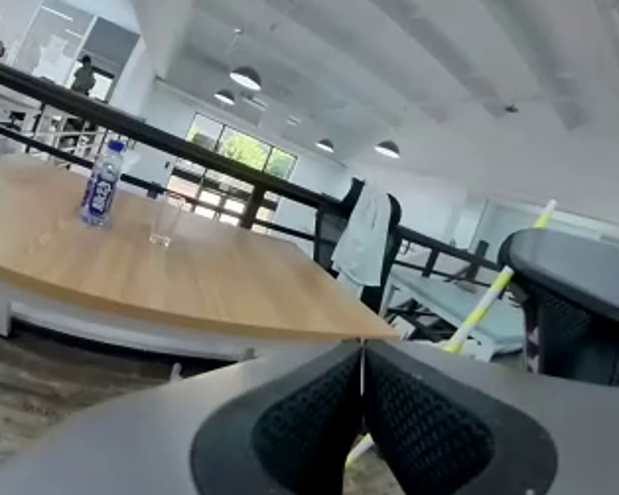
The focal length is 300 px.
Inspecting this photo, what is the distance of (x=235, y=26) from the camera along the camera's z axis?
15.611ft

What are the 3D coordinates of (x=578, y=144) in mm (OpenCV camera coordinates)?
(4607, -1655, 3658)

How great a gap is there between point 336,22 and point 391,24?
3.174ft

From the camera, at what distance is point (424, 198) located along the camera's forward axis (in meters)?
5.996

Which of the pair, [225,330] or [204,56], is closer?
[225,330]

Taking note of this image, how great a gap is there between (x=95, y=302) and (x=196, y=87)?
7648 millimetres

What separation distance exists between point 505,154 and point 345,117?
3.826 m

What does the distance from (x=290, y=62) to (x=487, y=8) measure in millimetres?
4350

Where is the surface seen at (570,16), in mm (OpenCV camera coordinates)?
(2699, -2389, 1805)

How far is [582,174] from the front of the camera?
3.725 meters

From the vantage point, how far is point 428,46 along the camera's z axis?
354.4cm

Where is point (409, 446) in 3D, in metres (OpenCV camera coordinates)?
(0.029, 0.063, 0.083)

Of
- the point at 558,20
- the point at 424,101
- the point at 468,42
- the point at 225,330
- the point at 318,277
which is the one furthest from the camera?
the point at 424,101

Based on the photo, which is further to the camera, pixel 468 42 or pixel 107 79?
pixel 107 79

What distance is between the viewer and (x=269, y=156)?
7592 mm

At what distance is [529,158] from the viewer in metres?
4.386

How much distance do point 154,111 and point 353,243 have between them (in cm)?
673.6

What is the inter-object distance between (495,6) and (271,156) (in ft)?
20.287

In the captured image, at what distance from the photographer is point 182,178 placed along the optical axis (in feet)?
24.071

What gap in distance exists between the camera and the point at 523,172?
451.3 centimetres

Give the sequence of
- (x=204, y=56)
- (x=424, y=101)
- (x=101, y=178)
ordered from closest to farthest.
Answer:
(x=101, y=178) → (x=424, y=101) → (x=204, y=56)

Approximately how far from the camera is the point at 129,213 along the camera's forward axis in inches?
35.20

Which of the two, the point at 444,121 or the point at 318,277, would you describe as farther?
the point at 444,121
